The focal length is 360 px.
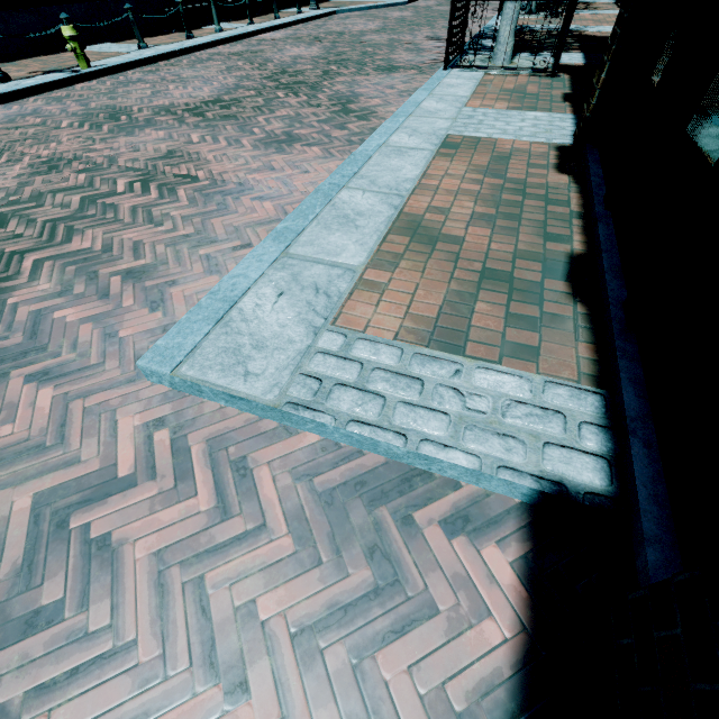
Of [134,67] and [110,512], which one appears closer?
[110,512]

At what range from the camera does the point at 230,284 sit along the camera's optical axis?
96.5 inches

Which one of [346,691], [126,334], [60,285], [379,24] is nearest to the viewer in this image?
[346,691]

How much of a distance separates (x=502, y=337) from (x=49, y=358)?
2.78m

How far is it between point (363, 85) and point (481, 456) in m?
7.85

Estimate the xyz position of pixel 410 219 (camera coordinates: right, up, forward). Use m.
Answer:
(0.44, 1.20, 3.08)

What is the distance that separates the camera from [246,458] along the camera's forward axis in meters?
1.75

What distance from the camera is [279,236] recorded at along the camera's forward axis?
287 cm

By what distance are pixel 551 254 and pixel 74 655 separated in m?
3.35

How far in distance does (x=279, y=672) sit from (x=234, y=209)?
3580 mm

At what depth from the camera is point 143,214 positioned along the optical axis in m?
3.53

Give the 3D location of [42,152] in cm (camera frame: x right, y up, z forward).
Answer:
(-424, 277, 480)

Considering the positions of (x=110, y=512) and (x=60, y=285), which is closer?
(x=110, y=512)

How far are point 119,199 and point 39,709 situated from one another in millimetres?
4099

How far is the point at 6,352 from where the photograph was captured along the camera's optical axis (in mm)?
2289

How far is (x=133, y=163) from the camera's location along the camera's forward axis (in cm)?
445

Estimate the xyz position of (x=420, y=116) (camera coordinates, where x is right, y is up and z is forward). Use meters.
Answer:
(0.85, 3.40, 5.02)

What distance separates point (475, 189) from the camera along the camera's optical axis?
345 cm

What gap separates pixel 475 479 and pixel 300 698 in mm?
1005

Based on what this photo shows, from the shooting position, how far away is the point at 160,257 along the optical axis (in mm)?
2988

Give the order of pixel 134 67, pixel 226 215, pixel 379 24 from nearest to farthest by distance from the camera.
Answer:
pixel 226 215
pixel 134 67
pixel 379 24

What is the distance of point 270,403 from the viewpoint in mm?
1795

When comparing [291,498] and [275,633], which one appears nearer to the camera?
[275,633]
